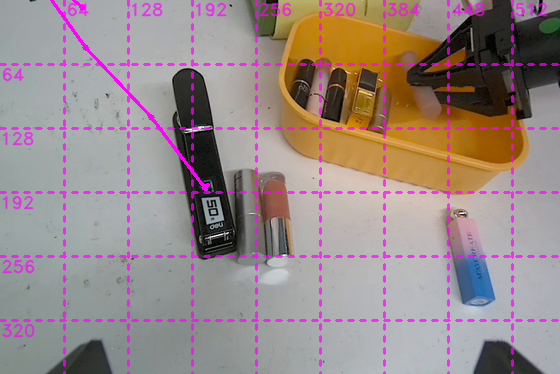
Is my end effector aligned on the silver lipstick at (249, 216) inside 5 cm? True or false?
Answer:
False
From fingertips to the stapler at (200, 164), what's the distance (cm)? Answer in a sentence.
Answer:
The fingertips are 21.5 cm from the stapler at (200, 164).
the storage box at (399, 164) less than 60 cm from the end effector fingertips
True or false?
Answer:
True
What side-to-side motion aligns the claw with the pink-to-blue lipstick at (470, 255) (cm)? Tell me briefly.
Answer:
Roughly 14.4 cm right for the pink-to-blue lipstick at (470, 255).
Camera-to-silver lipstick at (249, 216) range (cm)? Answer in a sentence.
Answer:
I'd estimate 29.8 cm.
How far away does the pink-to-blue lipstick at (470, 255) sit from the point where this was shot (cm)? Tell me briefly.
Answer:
About 31.9 cm.
